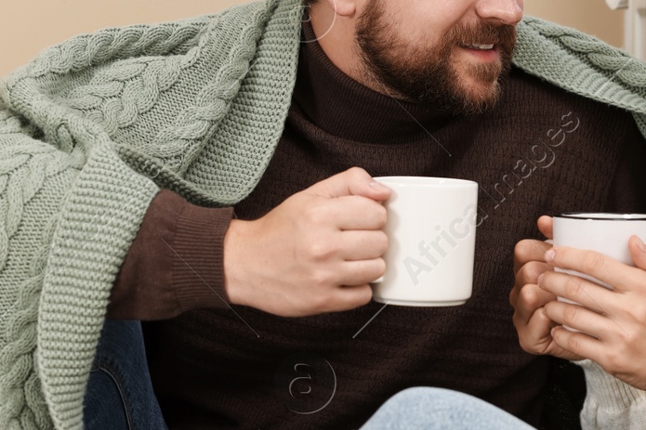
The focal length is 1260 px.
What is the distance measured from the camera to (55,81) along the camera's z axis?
1.38 meters

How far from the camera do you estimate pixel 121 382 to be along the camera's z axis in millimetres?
1322

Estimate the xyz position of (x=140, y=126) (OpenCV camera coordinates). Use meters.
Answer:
(-0.19, -0.09, 1.35)

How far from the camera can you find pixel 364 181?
1.06 metres

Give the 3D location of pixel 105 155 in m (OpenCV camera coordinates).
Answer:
(-0.20, -0.06, 1.21)

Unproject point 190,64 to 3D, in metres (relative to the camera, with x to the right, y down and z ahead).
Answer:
(-0.14, -0.16, 1.40)

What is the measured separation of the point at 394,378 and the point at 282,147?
0.93 ft

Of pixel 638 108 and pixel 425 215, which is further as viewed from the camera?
pixel 638 108

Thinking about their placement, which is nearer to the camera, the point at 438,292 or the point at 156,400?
the point at 438,292

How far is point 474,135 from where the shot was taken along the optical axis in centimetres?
143

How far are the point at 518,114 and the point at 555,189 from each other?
10 centimetres

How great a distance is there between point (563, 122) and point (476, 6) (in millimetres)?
173

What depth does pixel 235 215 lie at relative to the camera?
4.60 feet

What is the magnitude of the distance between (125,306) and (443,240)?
12.5 inches

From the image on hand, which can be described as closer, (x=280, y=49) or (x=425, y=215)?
(x=425, y=215)

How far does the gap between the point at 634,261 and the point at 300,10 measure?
1.80ft

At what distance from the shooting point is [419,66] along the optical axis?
4.52ft

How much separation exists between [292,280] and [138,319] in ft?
0.61

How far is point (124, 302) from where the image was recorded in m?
1.19

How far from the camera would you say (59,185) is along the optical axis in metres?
1.19

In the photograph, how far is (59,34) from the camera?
1795 millimetres
